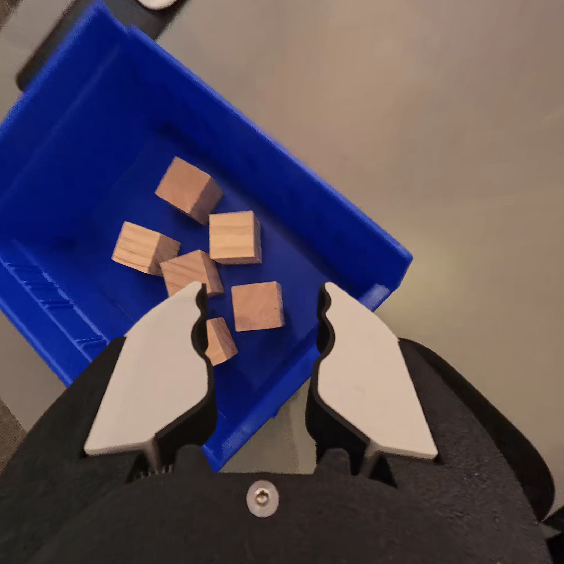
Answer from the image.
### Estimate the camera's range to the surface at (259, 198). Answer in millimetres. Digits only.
276

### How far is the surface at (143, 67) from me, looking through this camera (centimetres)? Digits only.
23.1

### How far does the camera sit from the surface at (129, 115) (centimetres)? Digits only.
26.7

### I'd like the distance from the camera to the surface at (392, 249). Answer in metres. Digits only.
0.168

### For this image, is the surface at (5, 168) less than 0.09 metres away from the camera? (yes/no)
no

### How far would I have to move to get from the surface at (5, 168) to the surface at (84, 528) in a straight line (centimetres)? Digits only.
28.9

